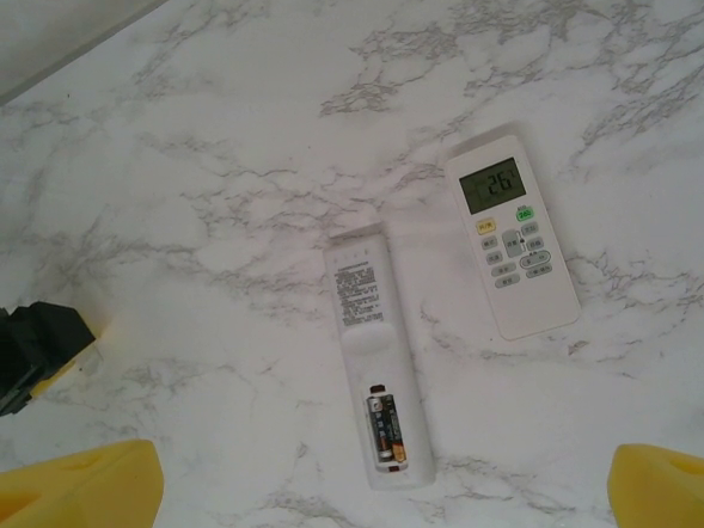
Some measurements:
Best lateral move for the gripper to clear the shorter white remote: left.
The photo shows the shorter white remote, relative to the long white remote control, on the right.
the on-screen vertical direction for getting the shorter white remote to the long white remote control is down
